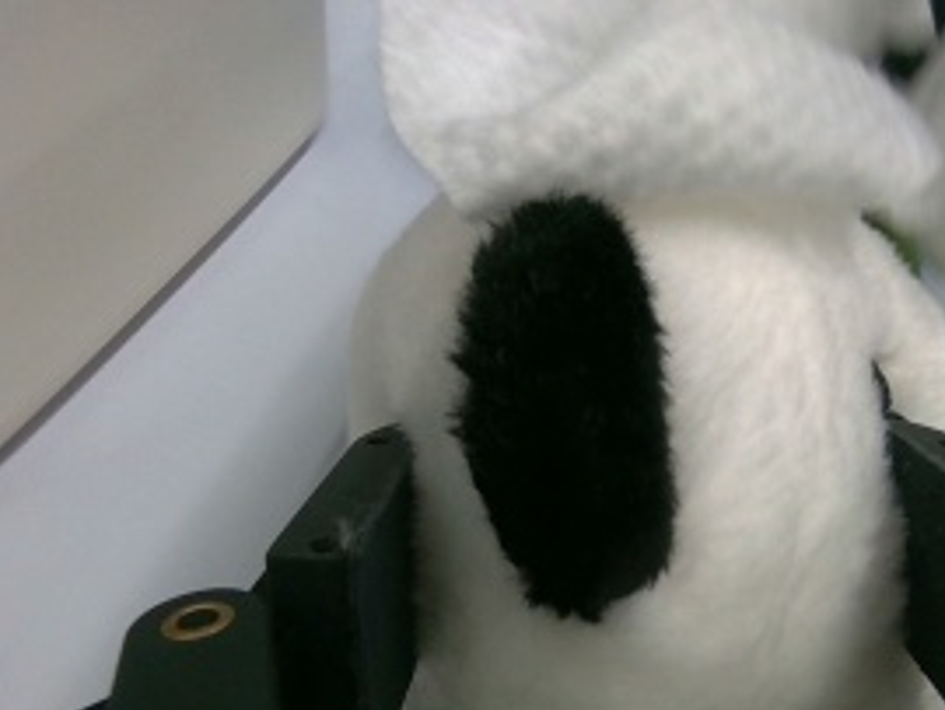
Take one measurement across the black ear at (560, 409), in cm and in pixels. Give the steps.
Actual size: about 2.3 cm
Opposite edges: (455, 418), (668, 401)
Size in the image = sqrt((668 - 455)^2 + (418 - 401)^2) = 214 px
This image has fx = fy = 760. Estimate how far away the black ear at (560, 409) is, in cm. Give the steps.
Depth = focal length * actual size / size in the image = 760 * 2.3 / 214 = 8.2 cm
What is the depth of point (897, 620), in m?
0.092
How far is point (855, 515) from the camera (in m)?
0.089
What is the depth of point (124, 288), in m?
0.245
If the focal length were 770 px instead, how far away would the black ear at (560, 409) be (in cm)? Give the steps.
Depth = focal length * actual size / size in the image = 770 * 2.3 / 214 = 8.3 cm
